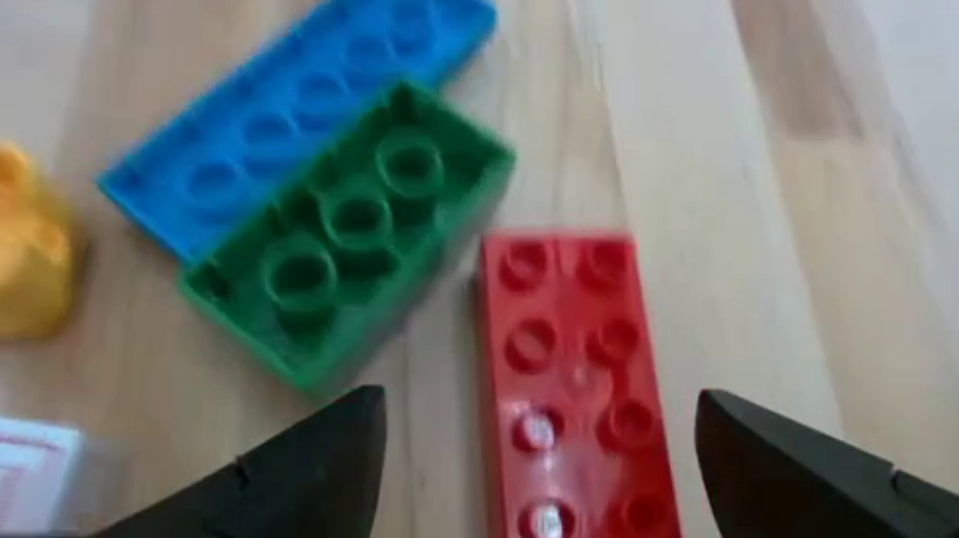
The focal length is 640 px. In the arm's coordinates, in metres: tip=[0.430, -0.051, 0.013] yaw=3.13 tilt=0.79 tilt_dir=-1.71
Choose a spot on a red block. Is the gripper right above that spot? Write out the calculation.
Red block: pixel (579, 394)
Spot straight below the gripper: (539, 419)
Error right in the picture ≈ 0.008 m
Error up in the picture ≈ 0.005 m
Picture right, in the arm's axes = (cos(yaw), sin(yaw)) = (cos(3.13), sin(3.13)) = (-1.000, 0.012)
Picture up, in the arm's axes = (-sin(yaw), cos(yaw)) = (-0.012, -1.000)
Move = error right × picture right + error up × picture up = 0.008 × (-1.000, 0.012) + 0.005 × (-0.012, -1.000) = (-0.008, -0.005) m
New position = tip + move = (0.430, -0.051) + (-0.008, -0.005) = (0.422, -0.056) m
Length of the move = √((-0.008)² + (-0.005)²) = 0.009 m
Lined up (within 0.02 m)? 0.009 < 0.02, so yes
